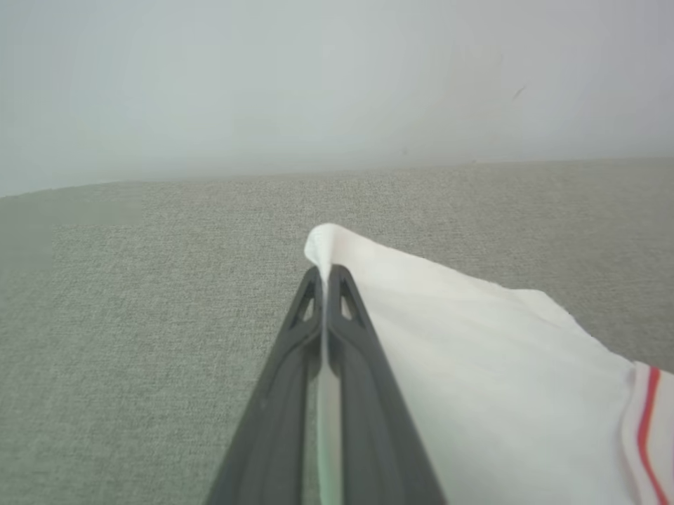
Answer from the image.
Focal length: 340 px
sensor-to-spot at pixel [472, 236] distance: 20.2 centimetres
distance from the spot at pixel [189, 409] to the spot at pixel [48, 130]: 40.4 centimetres
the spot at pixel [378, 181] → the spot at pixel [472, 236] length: 8.1 centimetres
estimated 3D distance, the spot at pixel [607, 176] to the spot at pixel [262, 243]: 25.0 centimetres
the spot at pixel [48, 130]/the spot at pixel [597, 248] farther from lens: The spot at pixel [48, 130]
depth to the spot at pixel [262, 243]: 20.1 centimetres
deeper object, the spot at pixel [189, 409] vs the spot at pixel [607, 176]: The spot at pixel [607, 176]
